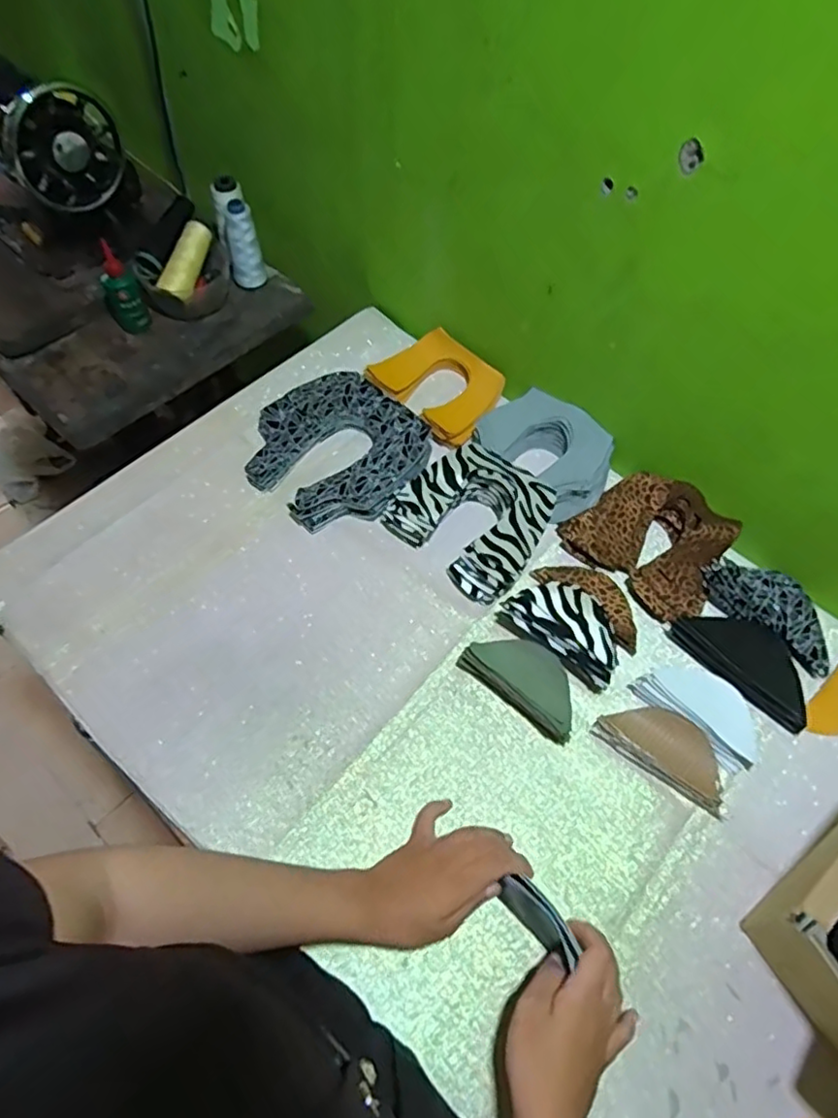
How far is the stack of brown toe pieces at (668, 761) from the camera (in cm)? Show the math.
Opposite edges: (597, 718), (722, 802)
Actual span ≈ 14.1 cm
Apparent span = √((722 - 597)² + (802 - 718)²) = 151 px
Focal length ≈ 620 px
Distance = focal length × actual span / apparent span = 620 × 14.1 / 151 = 57.9 cm
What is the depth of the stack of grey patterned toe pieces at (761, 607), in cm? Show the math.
Opposite edges: (704, 571), (829, 659)
Actual span ≈ 16.0 cm
Apparent span = √((829 - 704)² + (659 - 571)²) = 153 px
Distance = focal length × actual span / apparent span = 620 × 16.0 / 153 = 64.8 cm
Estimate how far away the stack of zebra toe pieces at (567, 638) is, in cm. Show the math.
Opposite edges: (502, 603), (610, 682)
Actual span ≈ 13.4 cm
Apparent span = √((610 - 502)² + (682 - 603)²) = 134 px
Distance = focal length × actual span / apparent span = 620 × 13.4 / 134 = 62.0 cm
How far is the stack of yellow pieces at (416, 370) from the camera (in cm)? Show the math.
Opposite edges: (375, 363), (464, 442)
Actual span ≈ 15.2 cm
Apparent span = √((464 - 375)² + (442 - 363)²) = 119 px
Distance = focal length × actual span / apparent span = 620 × 15.2 / 119 = 79.2 cm
